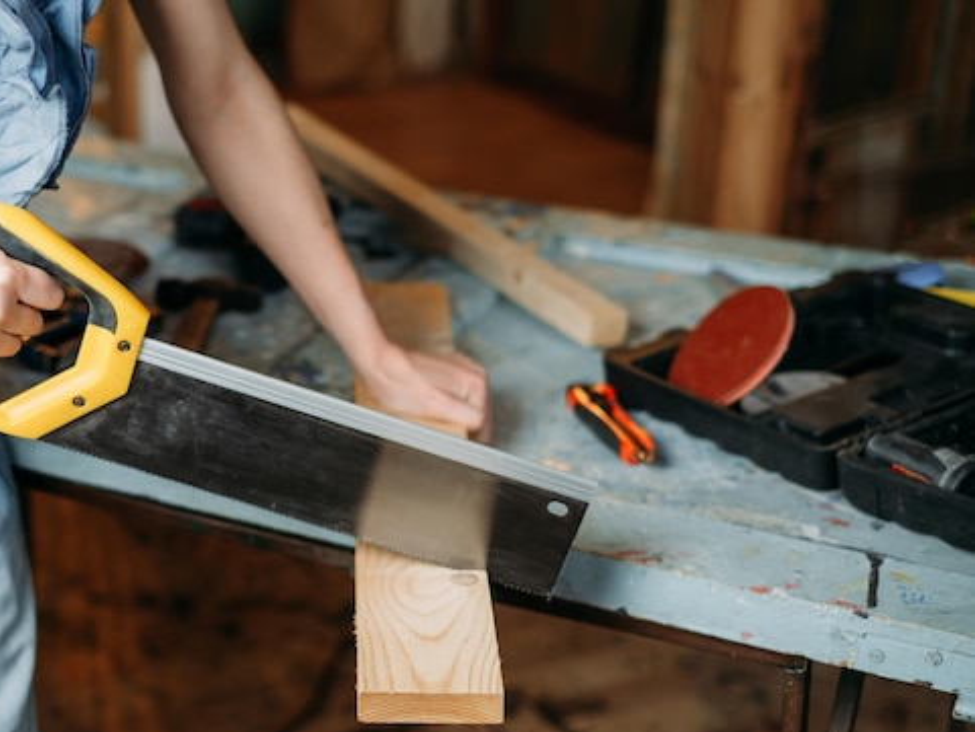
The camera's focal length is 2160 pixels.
Estimate, in the real 3D scene, the distance from the hand saw at (x=268, y=436) to the long wooden beam at (x=463, y=236).
approximately 0.60 m

Determine the additional camera distance of the long wooden beam at (x=463, y=236) over the red circular sanding disc at (x=734, y=345).
approximately 0.29 m

Please tell me the depth of the hand saw at (x=268, y=436) as seen from the camera.
approximately 1.43 m

Judge whether pixel (x=953, y=627) lies more than 3 m away from the camera.
nope

What's the camera depth reading for the pliers at (x=611, y=422)?
approximately 1.67 m

Tell me how far into the scene the wooden board being cut at (x=416, y=595) sits, measured from the camera.
approximately 1.46 m

What's the range from the camera to pixel (x=151, y=394)?
approximately 1.40 m

